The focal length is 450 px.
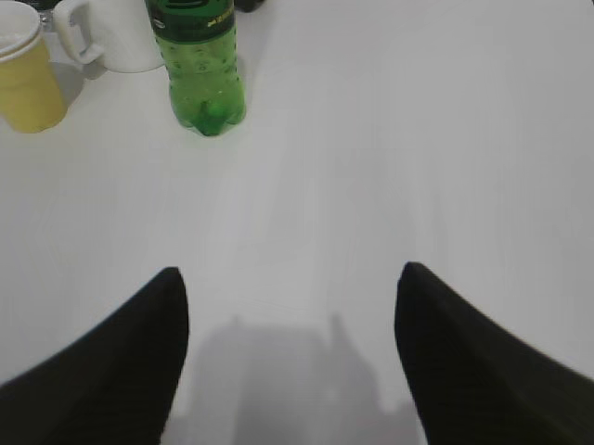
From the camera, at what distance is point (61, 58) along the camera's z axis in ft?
1.344

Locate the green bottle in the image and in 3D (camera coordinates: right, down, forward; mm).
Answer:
(200,65), at (-65, -92, 300)

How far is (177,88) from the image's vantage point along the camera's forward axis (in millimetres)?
320

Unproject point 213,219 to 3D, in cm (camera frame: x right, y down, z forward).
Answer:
(-5.7, 0.9, 30.1)

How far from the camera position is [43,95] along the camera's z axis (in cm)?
33.3

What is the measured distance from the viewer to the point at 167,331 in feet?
0.334

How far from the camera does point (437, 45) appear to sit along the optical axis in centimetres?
42.0

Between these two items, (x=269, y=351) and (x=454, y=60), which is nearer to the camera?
(x=269, y=351)

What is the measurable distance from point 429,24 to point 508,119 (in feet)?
0.457

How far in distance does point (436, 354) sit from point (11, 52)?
12.49 inches

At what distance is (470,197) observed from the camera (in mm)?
313

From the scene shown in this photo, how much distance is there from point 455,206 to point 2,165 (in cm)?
32.2

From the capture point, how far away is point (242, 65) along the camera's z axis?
15.90 inches

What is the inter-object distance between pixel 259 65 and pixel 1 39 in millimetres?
191

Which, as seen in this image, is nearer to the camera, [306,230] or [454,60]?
[306,230]

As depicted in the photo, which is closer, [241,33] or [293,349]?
[293,349]

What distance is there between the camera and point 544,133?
1.149ft

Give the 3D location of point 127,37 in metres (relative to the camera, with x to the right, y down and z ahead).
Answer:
(-0.136, -0.133, 0.363)
